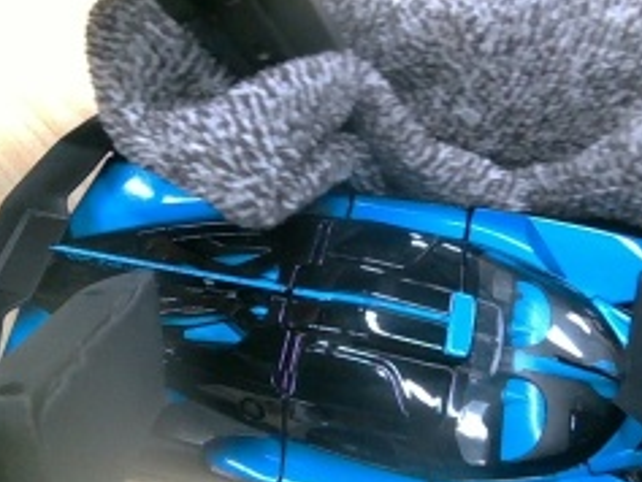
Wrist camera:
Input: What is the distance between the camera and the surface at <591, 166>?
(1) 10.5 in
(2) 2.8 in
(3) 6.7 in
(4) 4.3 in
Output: 4
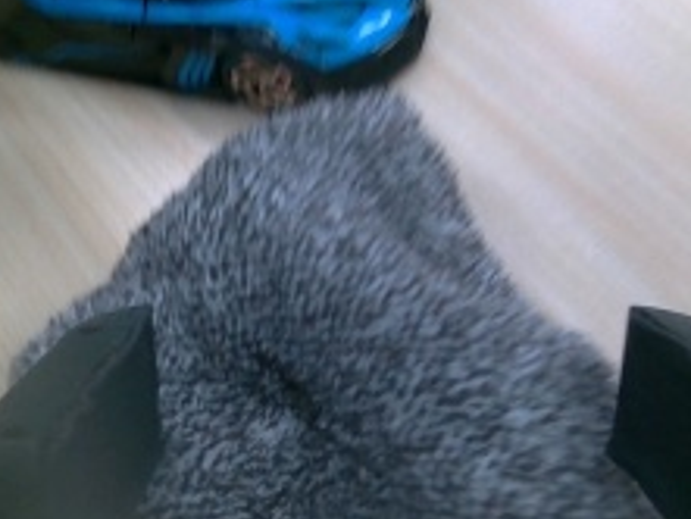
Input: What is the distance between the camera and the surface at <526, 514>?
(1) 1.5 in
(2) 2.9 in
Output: 2
